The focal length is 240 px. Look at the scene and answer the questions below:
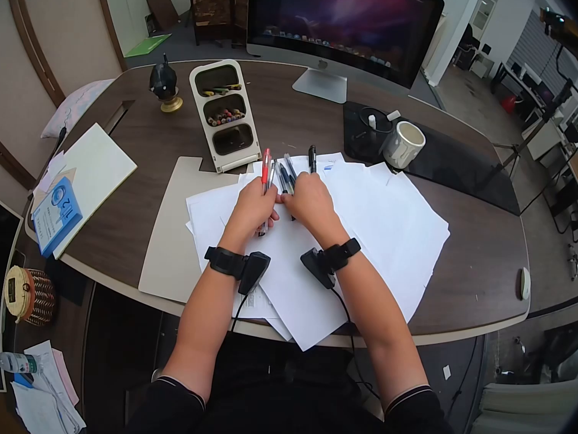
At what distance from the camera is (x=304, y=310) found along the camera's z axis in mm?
385

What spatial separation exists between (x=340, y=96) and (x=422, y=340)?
28.87 inches

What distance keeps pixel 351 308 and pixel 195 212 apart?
0.336 m

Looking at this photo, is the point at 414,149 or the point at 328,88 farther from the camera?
the point at 328,88

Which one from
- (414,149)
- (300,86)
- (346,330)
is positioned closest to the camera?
(346,330)

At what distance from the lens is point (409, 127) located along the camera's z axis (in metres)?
0.509

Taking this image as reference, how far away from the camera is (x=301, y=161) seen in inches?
20.35

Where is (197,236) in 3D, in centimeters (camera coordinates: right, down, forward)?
(-17.4, 3.8, 42.5)

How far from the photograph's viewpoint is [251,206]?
36.3cm

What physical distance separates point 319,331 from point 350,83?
2.491 feet

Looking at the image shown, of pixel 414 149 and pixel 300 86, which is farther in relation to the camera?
pixel 300 86

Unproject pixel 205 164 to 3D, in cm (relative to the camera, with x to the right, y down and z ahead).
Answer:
(-18.9, -12.0, 50.3)

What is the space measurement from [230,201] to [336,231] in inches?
8.64

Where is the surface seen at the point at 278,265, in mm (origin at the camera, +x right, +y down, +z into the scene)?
(-18, 86, 414)

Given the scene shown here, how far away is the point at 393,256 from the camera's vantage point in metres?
0.441

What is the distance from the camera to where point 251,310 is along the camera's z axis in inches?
15.01

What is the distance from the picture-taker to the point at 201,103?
15.53 inches

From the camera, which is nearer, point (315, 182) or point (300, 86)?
point (315, 182)

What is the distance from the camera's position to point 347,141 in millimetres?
573

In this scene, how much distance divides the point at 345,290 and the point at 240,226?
7.34 inches

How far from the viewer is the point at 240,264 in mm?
356

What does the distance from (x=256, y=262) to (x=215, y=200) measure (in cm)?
17.1

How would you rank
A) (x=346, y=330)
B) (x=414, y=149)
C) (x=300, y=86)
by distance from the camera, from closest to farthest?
1. (x=346, y=330)
2. (x=414, y=149)
3. (x=300, y=86)
